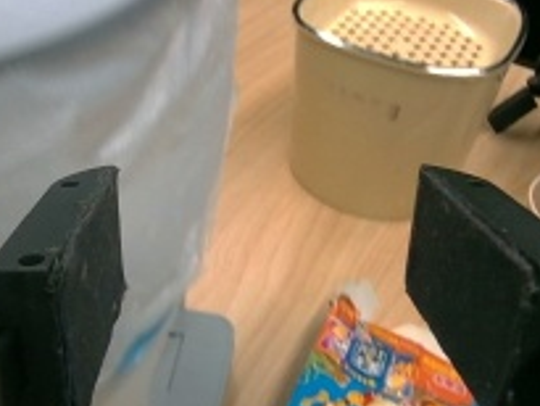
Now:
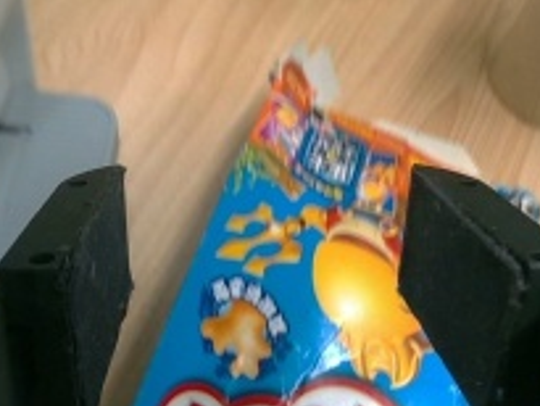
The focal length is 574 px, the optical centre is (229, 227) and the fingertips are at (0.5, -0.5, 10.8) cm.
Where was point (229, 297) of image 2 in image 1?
out of view
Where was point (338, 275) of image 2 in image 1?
out of view
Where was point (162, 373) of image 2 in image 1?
out of view
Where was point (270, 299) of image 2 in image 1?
out of view
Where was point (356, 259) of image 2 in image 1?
out of view
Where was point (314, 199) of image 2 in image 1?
[356, 386]
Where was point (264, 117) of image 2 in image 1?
[325, 332]
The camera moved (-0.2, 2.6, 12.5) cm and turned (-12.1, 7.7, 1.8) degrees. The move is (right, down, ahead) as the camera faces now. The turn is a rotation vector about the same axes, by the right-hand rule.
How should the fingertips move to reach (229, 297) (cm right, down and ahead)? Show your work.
In image 1: out of view, so can't triangulate
Estimated depth ≈ 16.4 cm
Right of the camera = (x − centre x) × depth / focal length = (229 − 229) × 16.4 / 574 = 0.0 cm
Down from the camera = (y − centre y) × depth / focal length = (297 − 227) × 16.4 / 574 = 2.0 cm
Offset = (right, down, depth) − fingertips = (0.0, 2.0, 16.4) − (0.5, -0.5, 10.8) = (-0.5, 2.5, 5.6) cm
Between the fingers? no
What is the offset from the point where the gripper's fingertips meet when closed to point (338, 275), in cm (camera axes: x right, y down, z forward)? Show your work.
In image 1: out of view, so can't triangulate
Estimated depth ≈ 17.6 cm
Right of the camera = (x − centre x) × depth / focal length = (338 − 229) × 17.6 / 574 = 3.3 cm
Down from the camera = (y − centre y) × depth / focal length = (275 − 227) × 17.6 / 574 = 1.5 cm
Offset = (right, down, depth) − fingertips = (3.3, 1.5, 17.6) − (0.5, -0.5, 10.8) = (2.8, 2.0, 6.8) cm
Between the fingers? no
